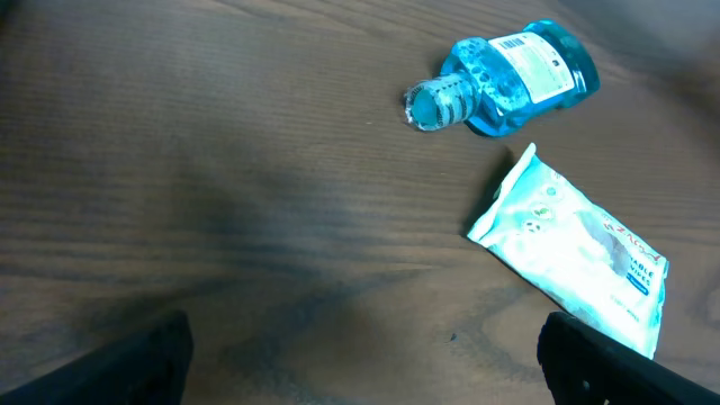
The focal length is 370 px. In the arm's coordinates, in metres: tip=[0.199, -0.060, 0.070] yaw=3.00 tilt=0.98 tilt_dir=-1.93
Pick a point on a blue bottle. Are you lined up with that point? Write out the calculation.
Blue bottle: pixel (507, 82)
Going straight down, the gripper lands at: (300, 359)
Gap right in the picture ≈ 0.116 m
Gap up in the picture ≈ 0.172 m
Picture right, in the arm's axes = (cos(yaw), sin(yaw)) = (cos(3.00), sin(3.00)) = (-0.990, 0.141)
Picture up, in the arm's axes = (-sin(yaw), cos(yaw)) = (-0.141, -0.990)
Move = gap right × picture right + gap up × picture up = 0.116 × (-0.990, 0.141) + 0.172 × (-0.141, -0.990) = (-0.139, -0.154) m
New position = tip + move = (0.199, -0.060) + (-0.139, -0.154) = (0.060, -0.214) m
Length of the move = √((-0.139)² + (-0.154)²) = 0.207 m
Lined up (within 0.02 m)? 0.207 ≥ 0.02, so no
